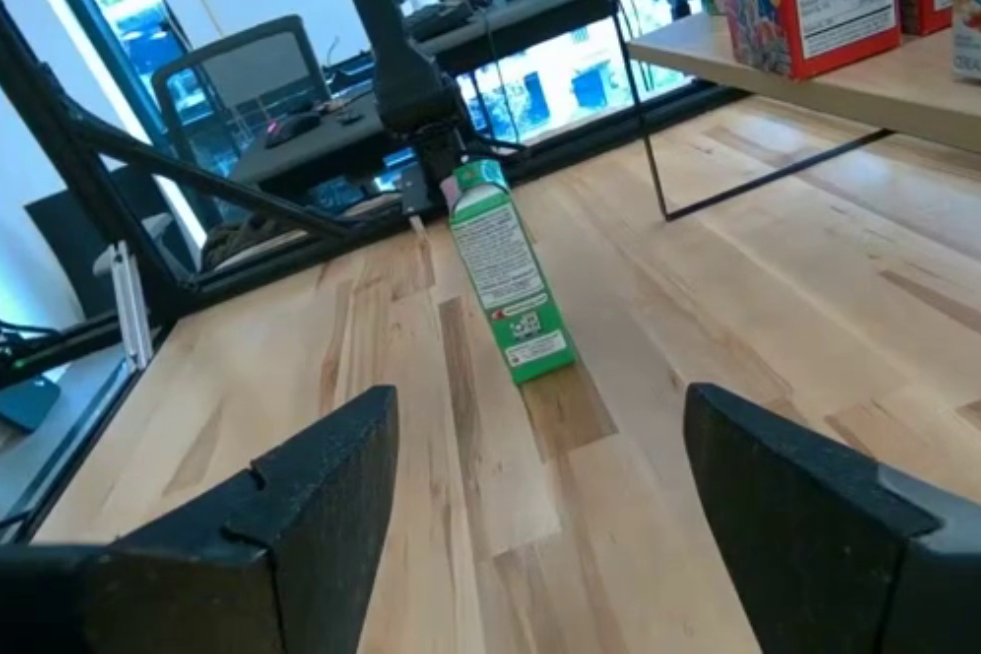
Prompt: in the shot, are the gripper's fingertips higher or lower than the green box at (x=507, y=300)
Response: lower

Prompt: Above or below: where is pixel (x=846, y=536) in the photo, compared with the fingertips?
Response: below

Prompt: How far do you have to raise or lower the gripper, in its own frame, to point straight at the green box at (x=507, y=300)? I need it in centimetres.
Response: down: 7.6 centimetres

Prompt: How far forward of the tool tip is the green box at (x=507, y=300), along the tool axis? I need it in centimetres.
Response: approx. 25.5 centimetres

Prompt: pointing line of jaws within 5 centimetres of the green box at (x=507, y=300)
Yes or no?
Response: no

